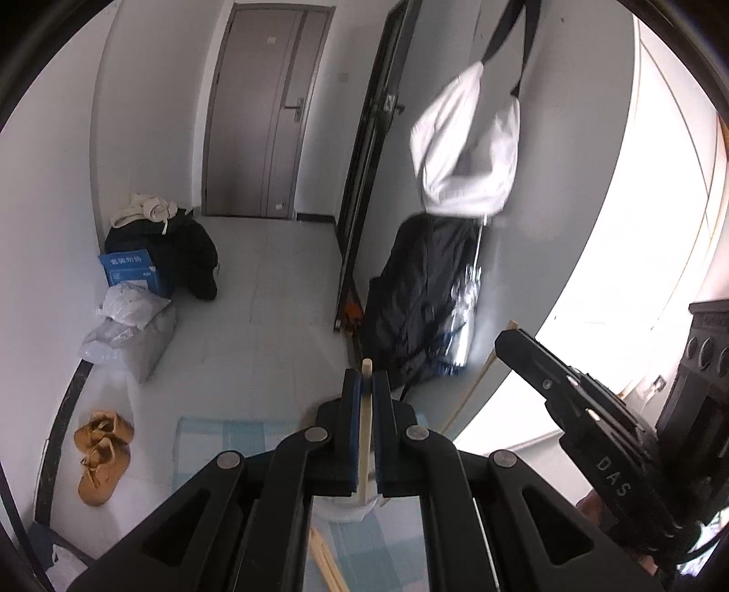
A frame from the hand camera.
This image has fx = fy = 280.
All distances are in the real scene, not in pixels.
Q1. For the log: distance between pixel [167, 116] and pixel [401, 422]?
A1. Somewhere around 2.024 m.

Q2. Please tell me the depth of pixel [264, 274] as seen from the camera.
A2. Roughly 1.581 m from the viewpoint.

Q3. Is pixel [167, 116] less than 0.5 m out from the lens? Answer yes or no.
A3. no

Q4. Give the depth of pixel [563, 356] relative to the camera.
A4. Roughly 0.461 m from the viewpoint.

Q5. Give me the depth of pixel [401, 422].
A5. Looks like 0.086 m.

Q6. Is pixel [310, 492] located more distant from the camera compared to pixel [304, 234]? Answer yes or no.
A6. no

Q7. I need the actual distance from pixel [310, 492] to pixel [563, 356], not the on-screen one.
A7. 0.579 m

